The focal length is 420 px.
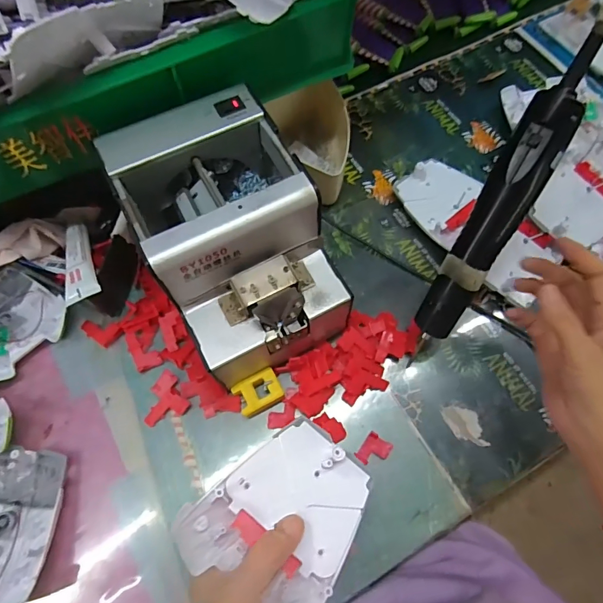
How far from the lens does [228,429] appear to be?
0.369 meters

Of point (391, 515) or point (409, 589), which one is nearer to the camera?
point (391, 515)

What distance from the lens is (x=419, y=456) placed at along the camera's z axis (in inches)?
14.11

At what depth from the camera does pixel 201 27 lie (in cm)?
30.8

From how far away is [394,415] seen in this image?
373 millimetres

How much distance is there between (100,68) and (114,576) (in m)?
0.372

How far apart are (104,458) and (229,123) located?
294mm

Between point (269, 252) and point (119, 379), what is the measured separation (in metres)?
0.185

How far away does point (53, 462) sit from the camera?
35.6 centimetres

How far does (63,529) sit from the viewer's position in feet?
1.137

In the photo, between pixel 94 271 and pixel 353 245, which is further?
pixel 353 245

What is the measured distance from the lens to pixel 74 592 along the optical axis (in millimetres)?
330

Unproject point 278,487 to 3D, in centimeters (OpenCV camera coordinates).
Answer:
(-1.4, 11.7, 26.4)

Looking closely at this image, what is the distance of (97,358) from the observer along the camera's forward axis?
394mm

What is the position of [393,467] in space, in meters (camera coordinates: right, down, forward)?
(0.080, 0.144, 0.358)

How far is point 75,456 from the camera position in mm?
367

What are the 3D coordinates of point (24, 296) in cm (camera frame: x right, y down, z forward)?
(-26.3, -0.4, 41.7)

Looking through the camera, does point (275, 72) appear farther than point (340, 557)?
Yes

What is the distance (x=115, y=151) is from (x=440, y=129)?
1.173 ft

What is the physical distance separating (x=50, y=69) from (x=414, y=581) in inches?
20.33

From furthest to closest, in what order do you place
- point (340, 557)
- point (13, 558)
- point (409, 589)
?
point (409, 589) → point (13, 558) → point (340, 557)

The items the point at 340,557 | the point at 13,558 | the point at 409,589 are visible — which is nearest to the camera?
the point at 340,557

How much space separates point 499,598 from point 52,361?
0.441m
